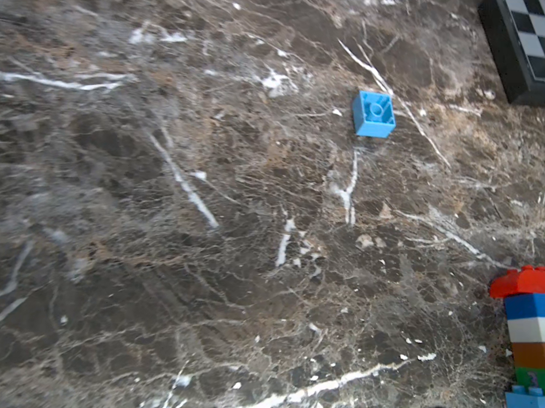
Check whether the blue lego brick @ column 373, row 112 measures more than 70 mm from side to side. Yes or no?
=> No.
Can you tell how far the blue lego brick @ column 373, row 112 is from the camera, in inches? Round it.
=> 12
